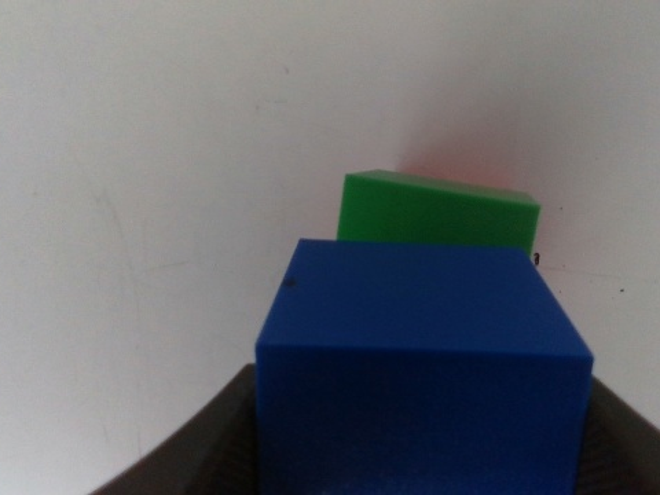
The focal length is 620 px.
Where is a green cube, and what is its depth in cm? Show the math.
Pixel: (437, 213)
Edges: (341, 203), (538, 219)
Apparent size = sqrt((538 - 341)**2 + (219 - 203)**2) = 198 px
True size ~ 5.9 cm
Depth = focal length * true size / apparent size = 620 * 5.9 / 198 = 18.5 cm
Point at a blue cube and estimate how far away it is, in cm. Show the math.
Pixel: (425, 359)
Edges: (256, 367), (591, 367)
Apparent size = 591 - 256 = 335 px
True size ~ 5.4 cm
Depth = focal length * true size / apparent size = 620 * 5.4 / 335 = 10.0 cm
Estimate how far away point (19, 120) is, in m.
0.258
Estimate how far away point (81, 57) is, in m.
0.251
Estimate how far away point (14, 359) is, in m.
0.278
